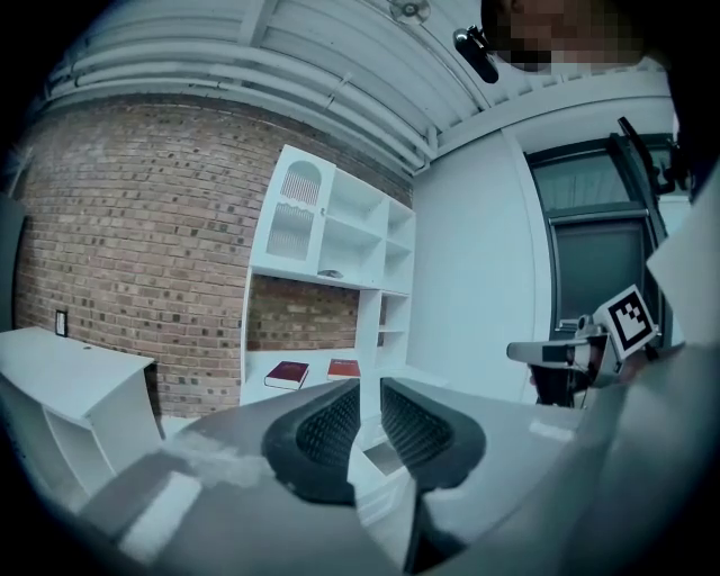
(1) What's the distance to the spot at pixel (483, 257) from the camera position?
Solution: 105 centimetres.
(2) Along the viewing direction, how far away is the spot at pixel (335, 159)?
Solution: 117 centimetres.
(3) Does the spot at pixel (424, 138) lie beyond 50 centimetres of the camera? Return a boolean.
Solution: True
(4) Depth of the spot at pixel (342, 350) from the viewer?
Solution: 115 centimetres.
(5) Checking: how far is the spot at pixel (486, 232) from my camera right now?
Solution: 104 centimetres.
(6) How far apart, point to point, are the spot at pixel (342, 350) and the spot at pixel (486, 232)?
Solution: 134 centimetres.
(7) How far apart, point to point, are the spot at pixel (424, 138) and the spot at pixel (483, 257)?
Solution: 123 centimetres.
